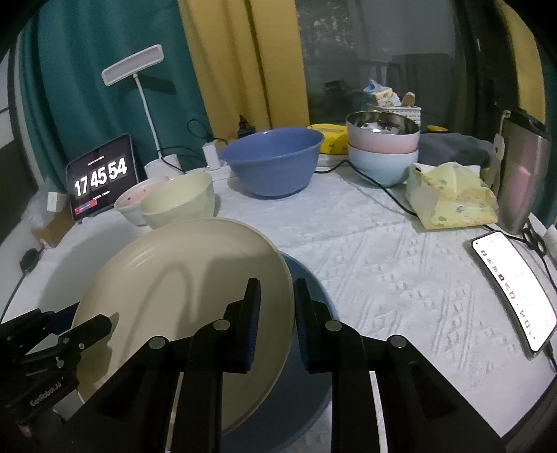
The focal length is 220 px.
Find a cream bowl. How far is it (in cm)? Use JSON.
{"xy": [182, 205], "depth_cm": 24.0}
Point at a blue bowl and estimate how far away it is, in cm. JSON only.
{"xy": [275, 162], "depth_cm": 26.2}
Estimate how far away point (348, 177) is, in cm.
35.6
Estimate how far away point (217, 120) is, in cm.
44.8
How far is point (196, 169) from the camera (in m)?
0.52
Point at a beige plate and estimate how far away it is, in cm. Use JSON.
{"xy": [173, 282], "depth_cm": 17.6}
